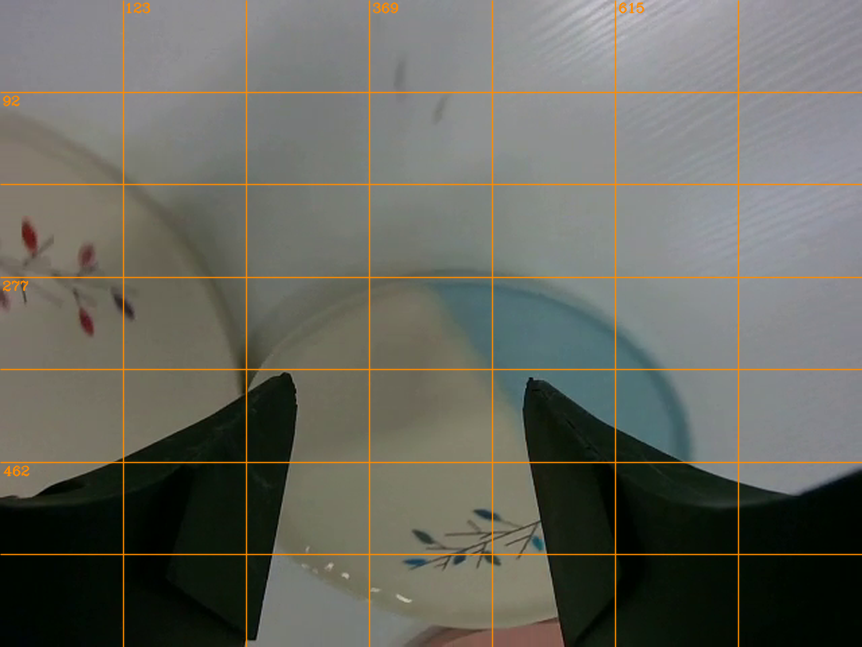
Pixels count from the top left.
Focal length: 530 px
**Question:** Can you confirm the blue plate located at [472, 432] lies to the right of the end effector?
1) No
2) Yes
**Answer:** 2) Yes

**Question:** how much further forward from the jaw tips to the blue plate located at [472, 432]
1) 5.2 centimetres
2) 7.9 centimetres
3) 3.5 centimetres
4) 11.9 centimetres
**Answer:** 3) 3.5 centimetres

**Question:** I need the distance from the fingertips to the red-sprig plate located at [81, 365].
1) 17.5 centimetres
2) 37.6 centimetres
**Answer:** 1) 17.5 centimetres

